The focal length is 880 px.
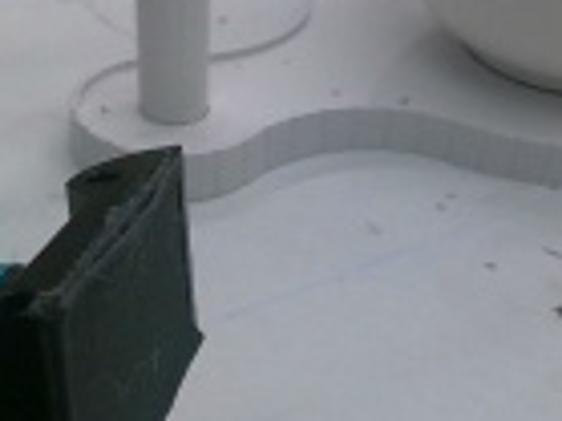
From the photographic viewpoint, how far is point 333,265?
23.8 centimetres

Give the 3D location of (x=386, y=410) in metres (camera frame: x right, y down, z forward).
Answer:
(0.024, 0.046, 0.200)

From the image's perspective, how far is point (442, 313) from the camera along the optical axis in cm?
22.5

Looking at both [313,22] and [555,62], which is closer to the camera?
[555,62]

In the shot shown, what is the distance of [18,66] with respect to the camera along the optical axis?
30.9 cm

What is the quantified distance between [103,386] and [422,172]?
0.204 metres

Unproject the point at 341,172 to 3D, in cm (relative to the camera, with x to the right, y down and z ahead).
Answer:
(1.9, -1.2, 27.2)

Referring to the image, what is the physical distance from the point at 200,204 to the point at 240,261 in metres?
0.027

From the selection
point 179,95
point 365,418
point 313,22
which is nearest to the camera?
point 365,418

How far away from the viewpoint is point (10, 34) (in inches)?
12.81

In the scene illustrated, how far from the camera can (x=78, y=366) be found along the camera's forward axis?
0.253ft

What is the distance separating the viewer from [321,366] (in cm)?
20.9

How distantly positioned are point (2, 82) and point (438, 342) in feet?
0.557

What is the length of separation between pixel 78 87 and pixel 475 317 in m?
0.139

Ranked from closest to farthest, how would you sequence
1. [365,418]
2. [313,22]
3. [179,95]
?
[365,418] < [179,95] < [313,22]

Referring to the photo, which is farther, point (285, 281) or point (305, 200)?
point (305, 200)

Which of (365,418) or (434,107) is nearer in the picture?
(365,418)

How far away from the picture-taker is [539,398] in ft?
0.670

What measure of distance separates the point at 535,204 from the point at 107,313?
206 mm

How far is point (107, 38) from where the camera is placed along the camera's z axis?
32.9 cm

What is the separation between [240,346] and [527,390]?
0.228 ft

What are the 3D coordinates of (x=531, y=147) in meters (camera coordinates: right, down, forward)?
(0.079, -0.020, 0.269)

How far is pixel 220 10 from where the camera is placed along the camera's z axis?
0.330 metres
